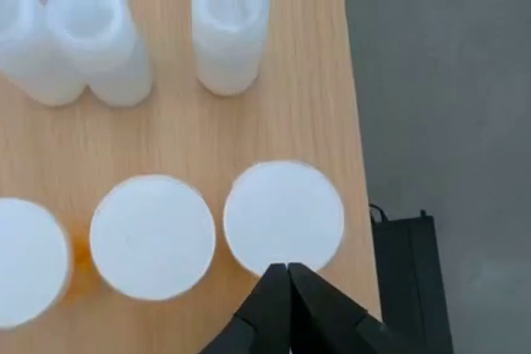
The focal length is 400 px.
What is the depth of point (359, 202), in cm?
21.4
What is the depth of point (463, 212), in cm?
120.7
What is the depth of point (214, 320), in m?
0.205
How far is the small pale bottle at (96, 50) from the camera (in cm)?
16.6
